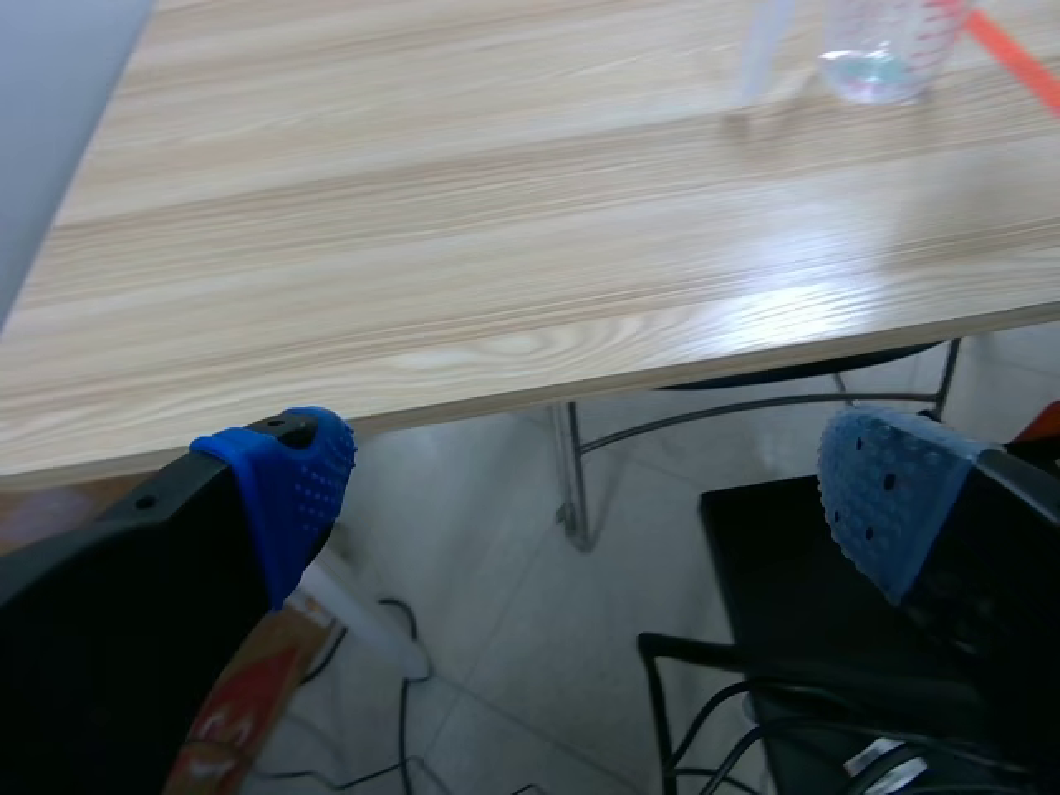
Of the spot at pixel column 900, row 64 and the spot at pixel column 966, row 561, the spot at pixel column 900, row 64 is lower.
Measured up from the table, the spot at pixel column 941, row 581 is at 165mm.
